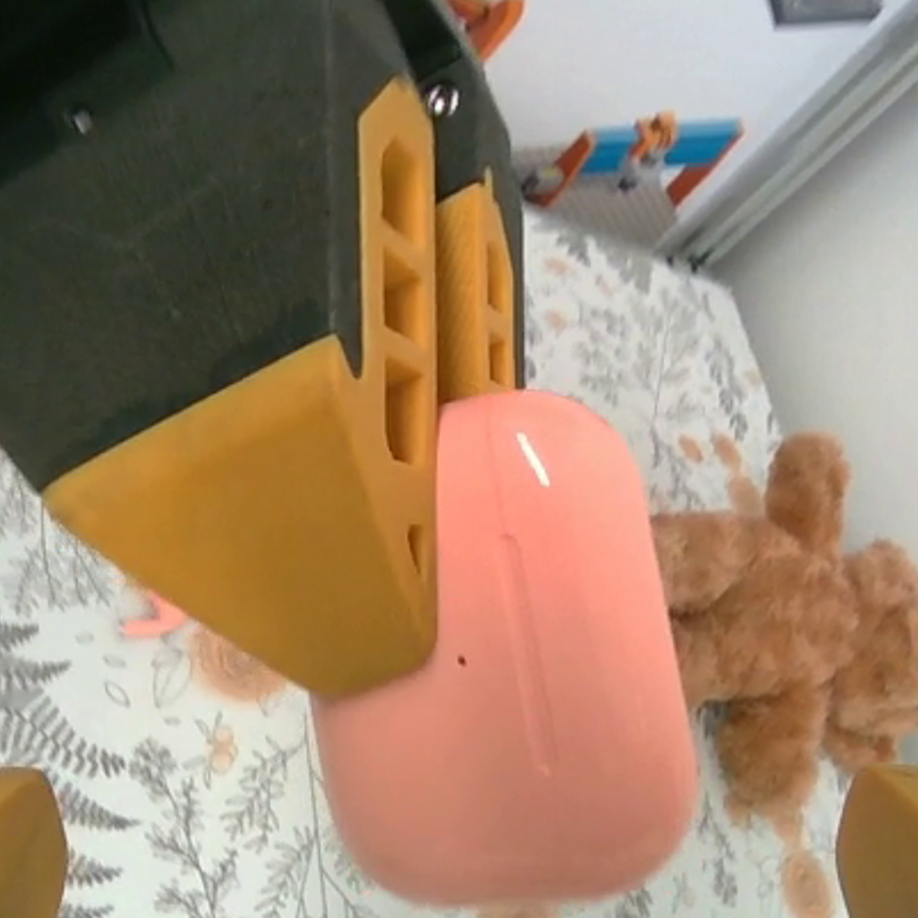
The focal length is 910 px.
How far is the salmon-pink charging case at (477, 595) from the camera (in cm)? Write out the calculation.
Actual size ≈ 5.5 cm
Opposite edges: (443, 412), (534, 900)
Apparent size = sqrt((534 - 443)^2 + (900 - 412)^2) = 496 px
Distance = focal length * actual size / apparent size = 910 * 5.5 / 496 = 10.1 cm
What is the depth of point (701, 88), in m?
0.706
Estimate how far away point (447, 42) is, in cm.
12.3
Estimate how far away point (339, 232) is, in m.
0.081
